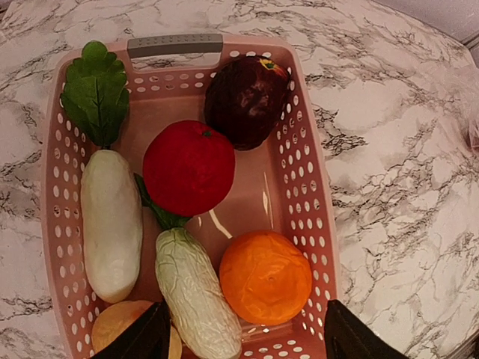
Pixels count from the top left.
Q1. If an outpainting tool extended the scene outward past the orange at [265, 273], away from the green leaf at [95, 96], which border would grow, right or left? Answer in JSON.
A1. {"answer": "right"}

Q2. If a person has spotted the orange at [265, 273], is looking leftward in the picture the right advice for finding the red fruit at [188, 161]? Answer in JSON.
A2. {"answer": "yes"}

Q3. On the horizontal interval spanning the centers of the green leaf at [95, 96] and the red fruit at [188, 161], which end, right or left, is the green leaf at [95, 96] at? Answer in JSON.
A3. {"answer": "left"}

